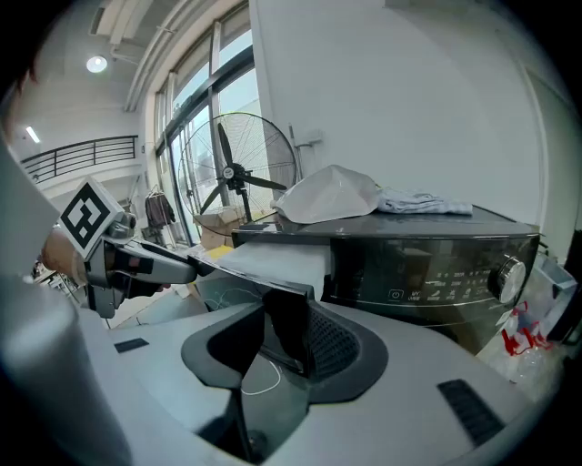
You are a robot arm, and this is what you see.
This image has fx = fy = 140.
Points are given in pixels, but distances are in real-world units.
Question: I want to know how far point (397, 317) is from point (176, 160). Round it. Tell me briefly.
Answer: Straight-line distance, point (397, 317) to point (176, 160): 322 cm.

Question: Does point (335, 236) sit beyond the 28 cm mark from the camera? (Y/N)
Answer: N

Question: Give the depth of point (402, 265) relative to the camera. Round it. Answer in a sentence.
Answer: From where the picture was taken, point (402, 265) is about 13 cm away.

Question: Less than 10 cm from the camera: is that where point (316, 228) is? (Y/N)
Answer: N

Question: How far apart are point (316, 228) and point (335, 236) in real space, point to point? Round it. Tell me briefly.
Answer: Going straight from point (316, 228) to point (335, 236) covers 3 cm.

Question: Is point (323, 126) out past 100 cm from the camera? (Y/N)
Answer: N

